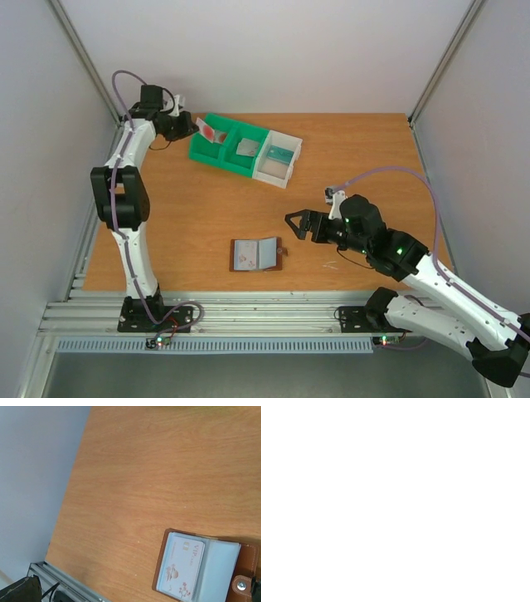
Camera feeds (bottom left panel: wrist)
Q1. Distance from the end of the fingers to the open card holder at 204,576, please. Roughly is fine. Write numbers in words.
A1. ten inches

